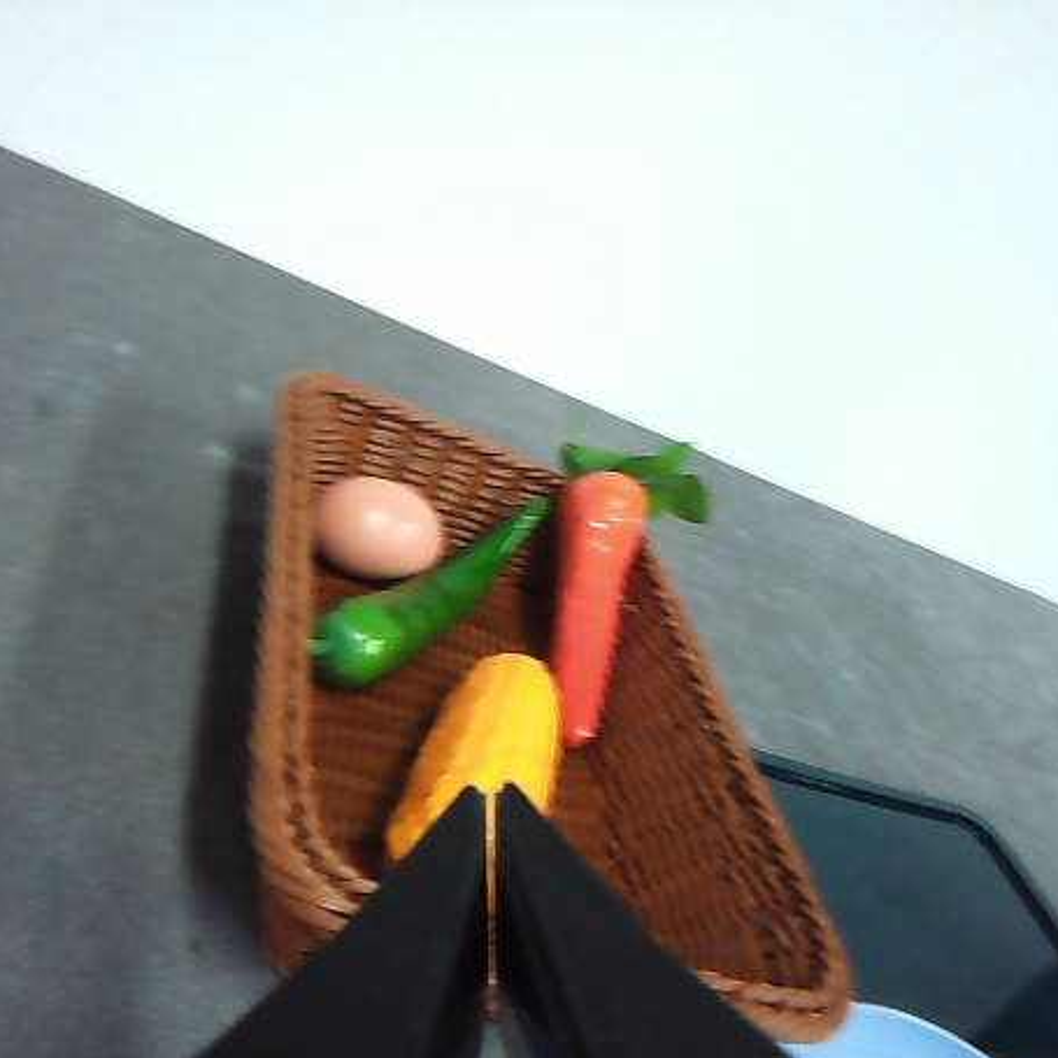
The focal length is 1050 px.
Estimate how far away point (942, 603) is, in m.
0.94
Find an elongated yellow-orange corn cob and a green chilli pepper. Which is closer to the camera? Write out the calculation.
Elongated yellow-orange corn cob: pixel (480, 754), depth ~ 33.9 cm
Green chilli pepper: pixel (410, 610), depth ~ 41.1 cm
Compare the depths: 33.9 < 41.1
Closer to the camera: elongated yellow-orange corn cob
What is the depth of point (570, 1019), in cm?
7.5
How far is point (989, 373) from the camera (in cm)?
93.4
